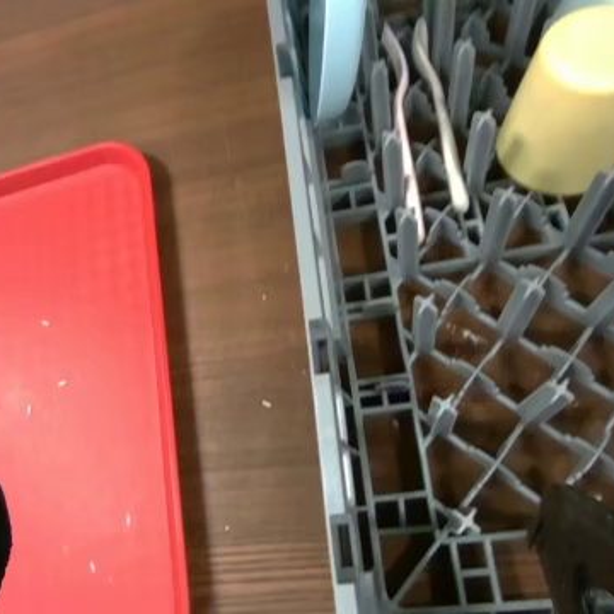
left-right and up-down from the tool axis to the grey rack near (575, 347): right: 7 in; down: 3 in
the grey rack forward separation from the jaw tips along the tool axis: 9 in
